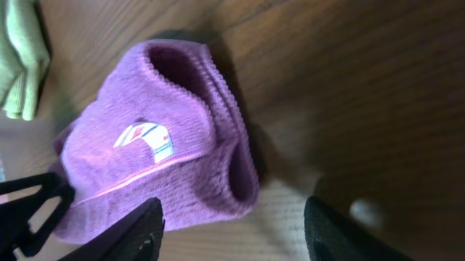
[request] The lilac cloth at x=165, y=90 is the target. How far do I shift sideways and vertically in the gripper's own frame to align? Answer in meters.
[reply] Shift 0.032 m left and 0.041 m up.
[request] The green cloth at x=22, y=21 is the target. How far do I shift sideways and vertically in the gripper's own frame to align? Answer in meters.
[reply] It's 0.258 m left and 0.073 m up in the gripper's frame.
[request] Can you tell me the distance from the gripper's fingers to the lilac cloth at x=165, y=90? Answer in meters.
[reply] 0.066 m from the fingertips.
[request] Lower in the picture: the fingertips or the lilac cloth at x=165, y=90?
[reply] The fingertips are lower in the picture.
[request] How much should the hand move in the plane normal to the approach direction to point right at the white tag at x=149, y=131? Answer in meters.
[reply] You'd go 0.048 m left and 0.012 m up.
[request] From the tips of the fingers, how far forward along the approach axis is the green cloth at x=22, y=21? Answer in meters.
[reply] 0.244 m or so.
